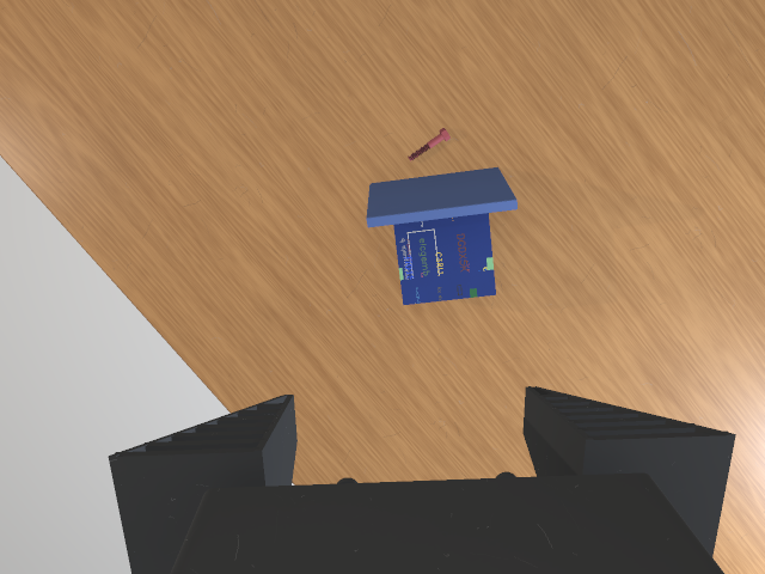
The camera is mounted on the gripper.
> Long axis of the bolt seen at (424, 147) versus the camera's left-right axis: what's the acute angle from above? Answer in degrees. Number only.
34
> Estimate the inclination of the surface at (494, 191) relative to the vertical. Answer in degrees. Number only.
19
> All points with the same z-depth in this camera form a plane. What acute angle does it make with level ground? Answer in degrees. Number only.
10
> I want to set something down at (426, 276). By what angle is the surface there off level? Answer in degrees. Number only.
0
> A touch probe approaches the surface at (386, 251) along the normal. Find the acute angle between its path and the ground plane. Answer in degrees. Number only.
90
